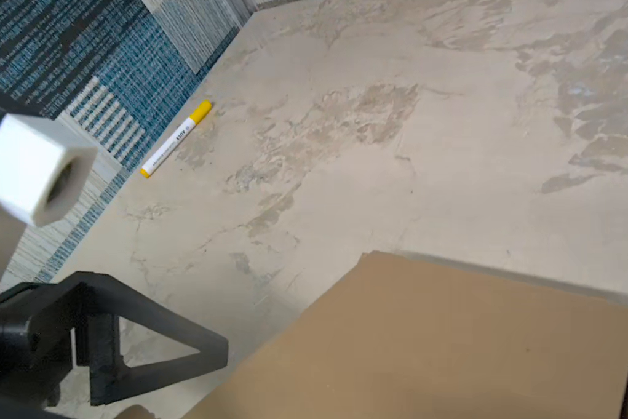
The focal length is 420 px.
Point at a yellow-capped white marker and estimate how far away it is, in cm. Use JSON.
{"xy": [192, 121], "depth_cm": 60.3}
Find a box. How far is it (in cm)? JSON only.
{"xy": [336, 393], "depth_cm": 18.7}
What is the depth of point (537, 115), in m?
0.333
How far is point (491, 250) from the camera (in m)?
0.290
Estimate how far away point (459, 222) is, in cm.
31.3
